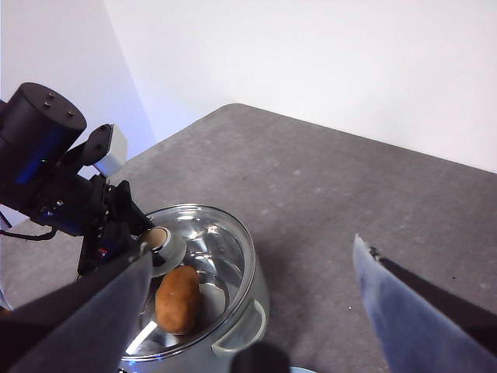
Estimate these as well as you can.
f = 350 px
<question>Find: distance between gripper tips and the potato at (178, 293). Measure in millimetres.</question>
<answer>361 millimetres.</answer>
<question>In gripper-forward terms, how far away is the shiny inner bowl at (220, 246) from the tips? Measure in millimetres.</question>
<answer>355 millimetres.</answer>
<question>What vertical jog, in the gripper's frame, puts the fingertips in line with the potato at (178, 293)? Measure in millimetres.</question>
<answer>Down 227 millimetres.</answer>
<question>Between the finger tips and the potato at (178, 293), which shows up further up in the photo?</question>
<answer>The finger tips.</answer>
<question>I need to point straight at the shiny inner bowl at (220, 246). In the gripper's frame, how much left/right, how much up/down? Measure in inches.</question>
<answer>Left 2.1 inches, then down 8.3 inches.</answer>
